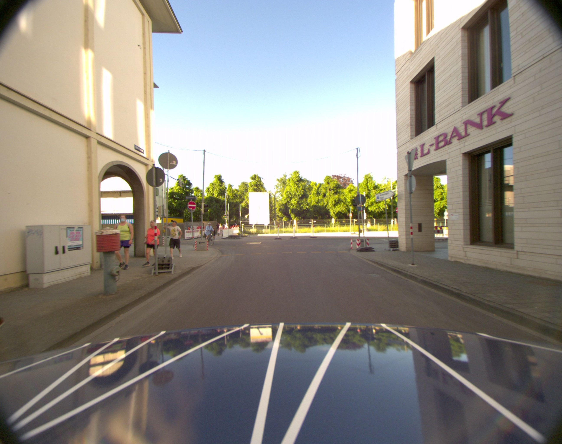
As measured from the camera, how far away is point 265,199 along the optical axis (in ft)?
99.6

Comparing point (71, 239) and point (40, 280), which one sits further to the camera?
point (71, 239)

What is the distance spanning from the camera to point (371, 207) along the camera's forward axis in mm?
35105

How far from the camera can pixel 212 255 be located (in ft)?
34.7

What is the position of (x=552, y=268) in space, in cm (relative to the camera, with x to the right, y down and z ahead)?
(603, 98, 440)

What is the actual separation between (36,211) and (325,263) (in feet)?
27.6

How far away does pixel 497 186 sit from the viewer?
18.6 feet

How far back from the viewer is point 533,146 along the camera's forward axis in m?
4.67

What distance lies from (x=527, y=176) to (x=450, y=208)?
7.19 feet

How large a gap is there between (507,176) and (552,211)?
9.03 ft

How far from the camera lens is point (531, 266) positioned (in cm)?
475

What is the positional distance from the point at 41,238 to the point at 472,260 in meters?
11.5

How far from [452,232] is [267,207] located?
25090 mm

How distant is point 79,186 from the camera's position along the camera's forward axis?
19.1 ft

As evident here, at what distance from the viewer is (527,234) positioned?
4814mm

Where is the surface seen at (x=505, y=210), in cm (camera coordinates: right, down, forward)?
(642, -39, 568)

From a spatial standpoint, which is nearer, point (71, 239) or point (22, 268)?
point (22, 268)

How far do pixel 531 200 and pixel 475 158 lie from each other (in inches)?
84.2

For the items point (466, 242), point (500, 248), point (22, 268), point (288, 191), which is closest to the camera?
point (22, 268)

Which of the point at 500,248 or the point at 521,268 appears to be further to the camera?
the point at 500,248

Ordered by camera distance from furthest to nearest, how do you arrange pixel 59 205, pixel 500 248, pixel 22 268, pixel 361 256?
pixel 361 256 > pixel 500 248 > pixel 59 205 > pixel 22 268

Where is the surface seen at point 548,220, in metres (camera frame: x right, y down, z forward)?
(6.00, -0.09, 4.44)

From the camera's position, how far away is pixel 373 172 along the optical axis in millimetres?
37045
